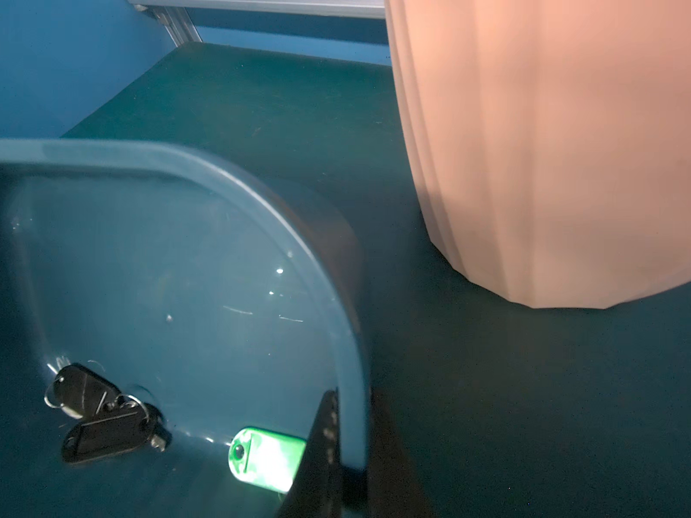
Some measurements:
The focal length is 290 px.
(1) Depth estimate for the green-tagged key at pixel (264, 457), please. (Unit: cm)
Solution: 15.0 centimetres.
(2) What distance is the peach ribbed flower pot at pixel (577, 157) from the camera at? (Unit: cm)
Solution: 8.8 centimetres.
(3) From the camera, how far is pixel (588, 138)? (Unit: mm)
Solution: 83 millimetres.
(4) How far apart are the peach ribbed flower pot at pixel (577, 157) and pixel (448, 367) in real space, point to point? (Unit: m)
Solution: 0.118 metres.
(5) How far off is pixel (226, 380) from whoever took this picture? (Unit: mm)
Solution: 152 millimetres.
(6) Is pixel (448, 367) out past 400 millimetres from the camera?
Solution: No.
